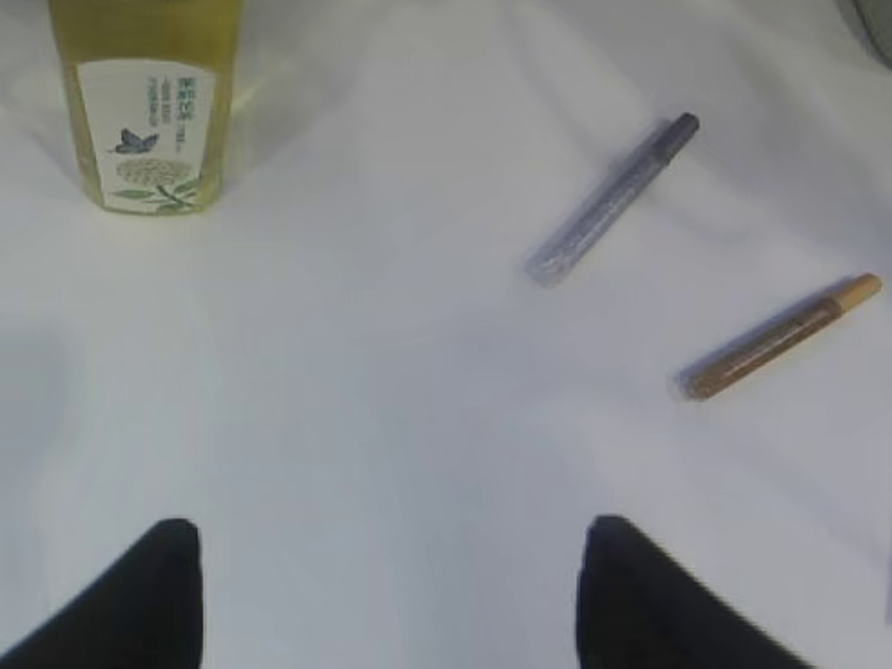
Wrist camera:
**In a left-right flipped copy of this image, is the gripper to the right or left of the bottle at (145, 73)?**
left

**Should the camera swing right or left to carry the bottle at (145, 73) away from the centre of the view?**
right

